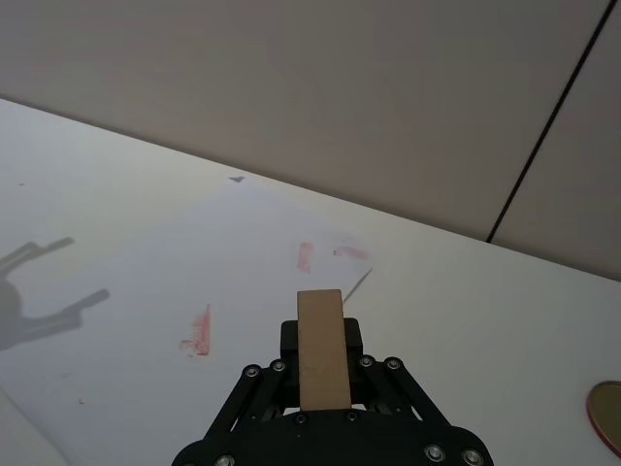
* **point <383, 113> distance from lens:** 42 cm.
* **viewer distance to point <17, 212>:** 40 cm.
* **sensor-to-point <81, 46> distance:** 51 cm.
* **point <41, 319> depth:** 32 cm.
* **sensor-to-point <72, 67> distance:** 53 cm.
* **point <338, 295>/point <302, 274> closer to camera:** Point <338, 295>.
